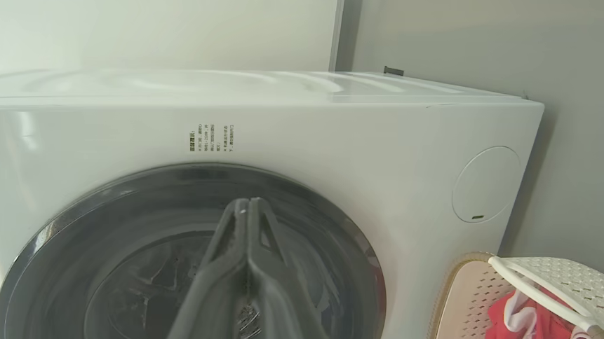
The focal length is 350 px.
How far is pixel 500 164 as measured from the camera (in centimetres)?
48.1

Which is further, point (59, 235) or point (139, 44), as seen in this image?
point (139, 44)

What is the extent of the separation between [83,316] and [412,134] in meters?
0.467

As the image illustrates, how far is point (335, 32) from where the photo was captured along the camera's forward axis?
959mm

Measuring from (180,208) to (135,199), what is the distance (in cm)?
4.9

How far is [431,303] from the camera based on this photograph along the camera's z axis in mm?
517

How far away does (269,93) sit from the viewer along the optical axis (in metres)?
0.429

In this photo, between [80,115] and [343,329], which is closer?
[80,115]

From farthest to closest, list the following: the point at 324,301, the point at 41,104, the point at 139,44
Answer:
the point at 139,44
the point at 324,301
the point at 41,104

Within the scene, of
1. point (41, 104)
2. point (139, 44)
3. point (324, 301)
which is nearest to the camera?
point (41, 104)

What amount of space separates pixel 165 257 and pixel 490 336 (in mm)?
448

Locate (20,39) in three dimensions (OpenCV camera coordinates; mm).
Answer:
(-638, -300, 735)

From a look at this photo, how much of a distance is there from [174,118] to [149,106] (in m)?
0.027

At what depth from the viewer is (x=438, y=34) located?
722 mm

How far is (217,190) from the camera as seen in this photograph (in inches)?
14.78

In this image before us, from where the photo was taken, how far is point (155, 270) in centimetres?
43.3

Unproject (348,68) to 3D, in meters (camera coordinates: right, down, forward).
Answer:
(0.127, -0.282, 1.015)

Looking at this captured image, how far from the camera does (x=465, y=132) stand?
17.86 inches

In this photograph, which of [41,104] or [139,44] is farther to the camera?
[139,44]

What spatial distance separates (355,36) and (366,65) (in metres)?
0.088

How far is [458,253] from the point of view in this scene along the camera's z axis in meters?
0.502

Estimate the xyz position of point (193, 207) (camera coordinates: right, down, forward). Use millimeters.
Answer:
(-123, 43, 380)

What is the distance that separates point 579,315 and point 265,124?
1.179 feet
